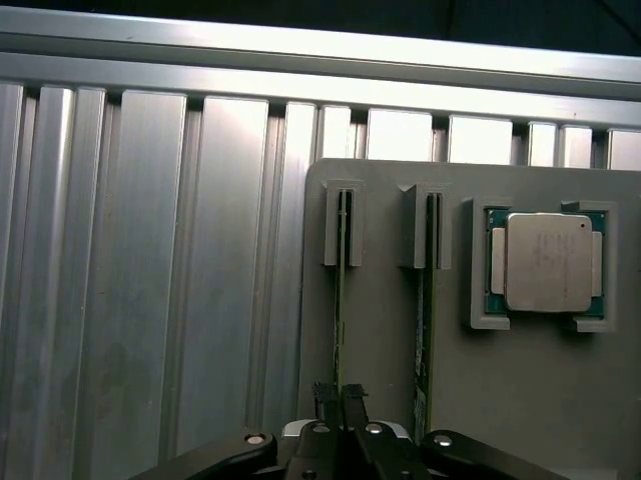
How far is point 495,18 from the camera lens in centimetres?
110.2

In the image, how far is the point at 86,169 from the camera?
0.189m

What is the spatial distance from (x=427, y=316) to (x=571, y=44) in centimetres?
130.3

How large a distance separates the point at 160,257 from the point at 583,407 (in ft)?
0.688

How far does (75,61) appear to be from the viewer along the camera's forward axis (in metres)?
0.189

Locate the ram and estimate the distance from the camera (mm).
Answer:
(340, 311), 147 mm

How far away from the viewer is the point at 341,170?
0.602 feet

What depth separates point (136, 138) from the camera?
0.190 meters

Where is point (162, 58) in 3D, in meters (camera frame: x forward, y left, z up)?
(0.192, 0.077, 0.091)

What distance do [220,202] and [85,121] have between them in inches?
3.04

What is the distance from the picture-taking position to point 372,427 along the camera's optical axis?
101mm

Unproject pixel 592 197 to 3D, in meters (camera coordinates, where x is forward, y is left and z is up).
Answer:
(0.184, -0.129, 0.022)

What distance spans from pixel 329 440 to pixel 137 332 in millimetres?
130

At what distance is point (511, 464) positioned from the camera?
0.289ft

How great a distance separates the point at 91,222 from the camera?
18.8cm
